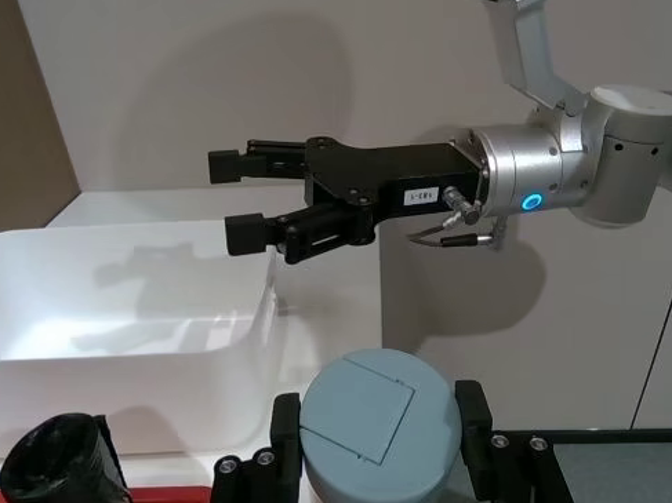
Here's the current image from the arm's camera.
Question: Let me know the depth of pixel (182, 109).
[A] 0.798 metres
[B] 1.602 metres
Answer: A

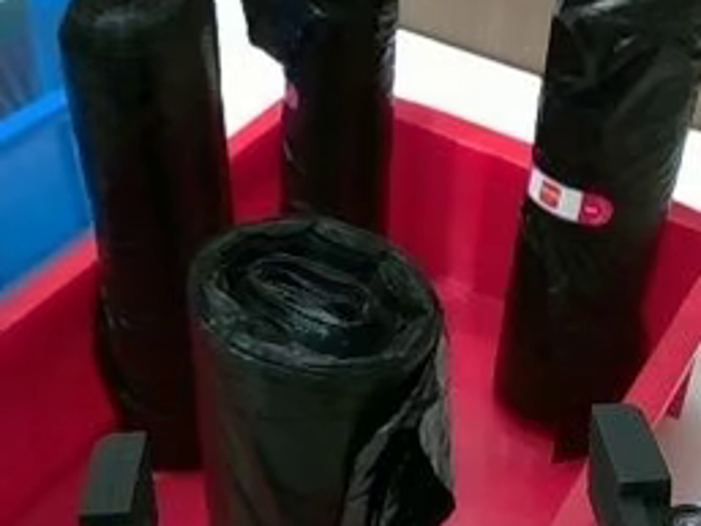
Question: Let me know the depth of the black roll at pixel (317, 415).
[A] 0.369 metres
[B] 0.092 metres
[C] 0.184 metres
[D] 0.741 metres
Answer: C

